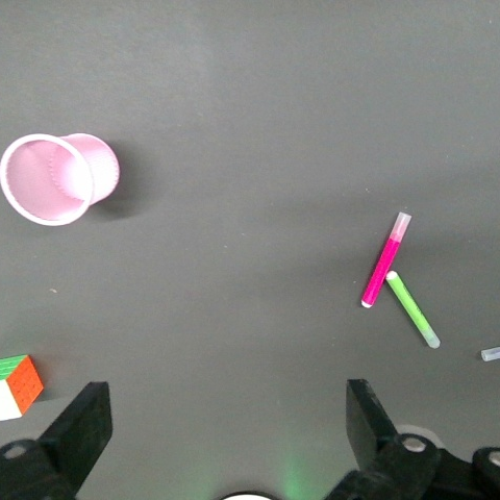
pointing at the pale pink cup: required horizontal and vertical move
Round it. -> 9 inches to the left and 5 inches up
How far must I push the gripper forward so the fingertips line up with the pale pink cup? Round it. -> 13 inches
